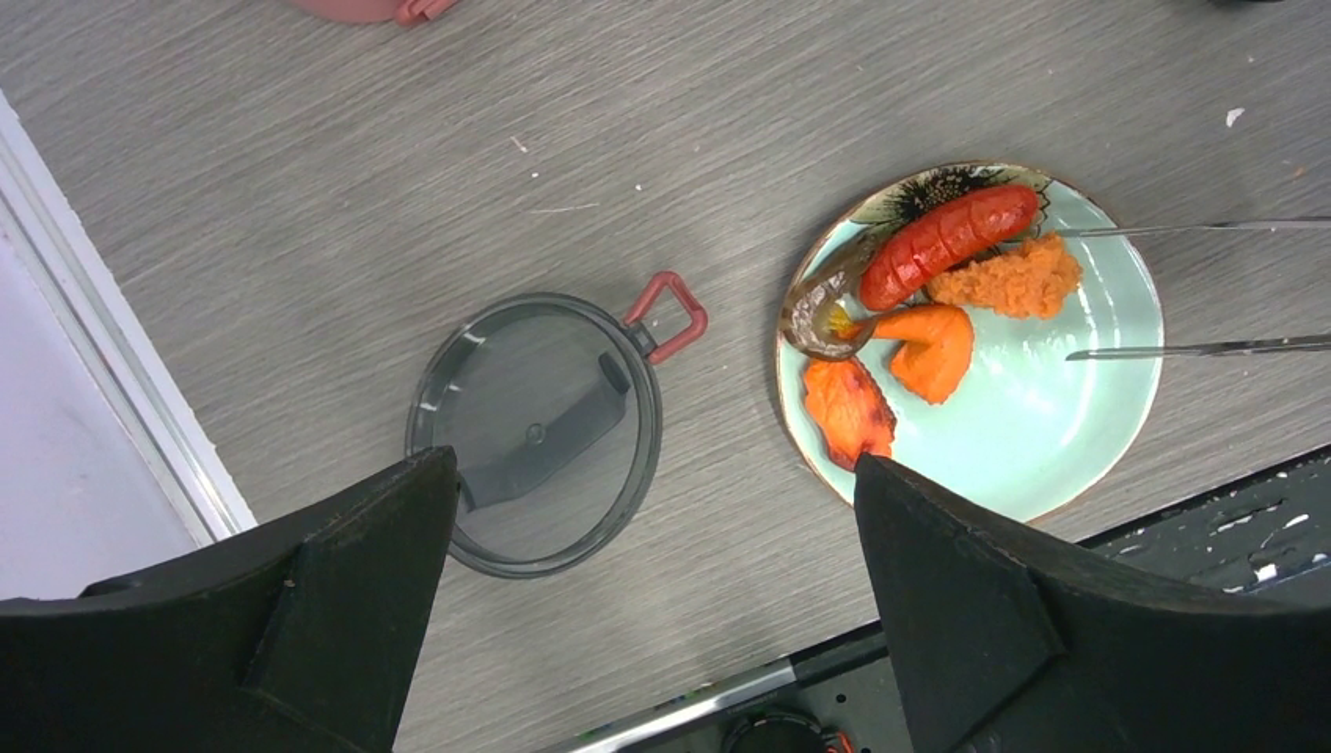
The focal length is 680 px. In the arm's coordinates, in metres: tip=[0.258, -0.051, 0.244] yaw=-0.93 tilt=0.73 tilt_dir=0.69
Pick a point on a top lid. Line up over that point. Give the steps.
Top lid: pixel (534, 425)
Spot straight below the gripper: (676, 352)
Gap right in the picture ≈ -0.080 m
Gap up in the picture ≈ -0.042 m
Picture right, in the arm's axes = (cos(yaw), sin(yaw)) = (cos(-0.93), sin(-0.93)) = (0.598, -0.802)
Picture up, in the arm's axes = (-sin(yaw), cos(yaw)) = (0.802, 0.598)
Move = gap right * picture right + gap up * picture up = -0.080 * (0.598, -0.802) + (-0.042) * (0.802, 0.598) = (-0.082, 0.039) m
Target = tip + move = (0.258, -0.051) + (-0.082, 0.039) = (0.176, -0.012) m
Distance to move = sqrt((-0.082)^2 + 0.039^2) = 0.091 m
Already lined up (within 0.02 m)? 0.091 >= 0.02, so no
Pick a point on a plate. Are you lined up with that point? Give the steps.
Plate: pixel (1036, 438)
Spot straight below the gripper: (676, 352)
Gap right in the picture ≈ 0.199 m
Gap up in the picture ≈ -0.046 m
Picture right, in the arm's axes = (cos(yaw), sin(yaw)) = (cos(-0.93), sin(-0.93)) = (0.598, -0.802)
Picture up, in the arm's axes = (-sin(yaw), cos(yaw)) = (0.802, 0.598)
Move = gap right * picture right + gap up * picture up = 0.199 * (0.598, -0.802) + (-0.046) * (0.802, 0.598) = (0.082, -0.187) m
Target = tip + move = (0.258, -0.051) + (0.082, -0.187) = (0.340, -0.238) m
Distance to move = sqrt(0.082^2 + (-0.187)^2) = 0.204 m
Lined up (within 0.02 m)? 0.204 >= 0.02, so no
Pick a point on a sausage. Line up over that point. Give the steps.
Sausage: pixel (950, 247)
Spot straight below the gripper: (676, 352)
Gap right in the picture ≈ 0.133 m
Gap up in the picture ≈ 0.056 m
Picture right, in the arm's axes = (cos(yaw), sin(yaw)) = (cos(-0.93), sin(-0.93)) = (0.598, -0.802)
Picture up, in the arm's axes = (-sin(yaw), cos(yaw)) = (0.802, 0.598)
Move = gap right * picture right + gap up * picture up = 0.133 * (0.598, -0.802) + 0.056 * (0.802, 0.598) = (0.124, -0.073) m
Target = tip + move = (0.258, -0.051) + (0.124, -0.073) = (0.382, -0.124) m
Distance to move = sqrt(0.124^2 + (-0.073)^2) = 0.144 m
Already lined up (within 0.02 m)? 0.144 >= 0.02, so no
